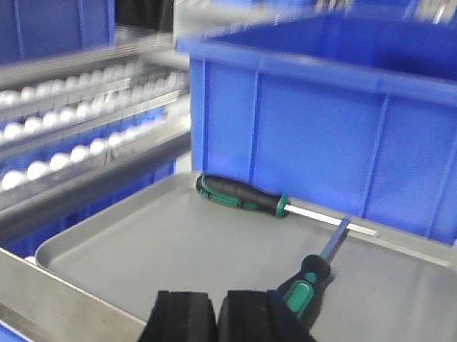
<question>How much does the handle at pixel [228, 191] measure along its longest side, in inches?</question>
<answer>That's around 4.3 inches.</answer>
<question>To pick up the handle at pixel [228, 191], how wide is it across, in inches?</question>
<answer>Maybe 1.1 inches.</answer>
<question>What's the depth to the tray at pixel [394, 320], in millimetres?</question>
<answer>Close to 385 millimetres.</answer>
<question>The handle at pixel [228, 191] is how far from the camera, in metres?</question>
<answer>I'd say 0.535 metres.</answer>
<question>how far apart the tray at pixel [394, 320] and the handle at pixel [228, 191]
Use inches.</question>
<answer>roughly 8.9 inches</answer>
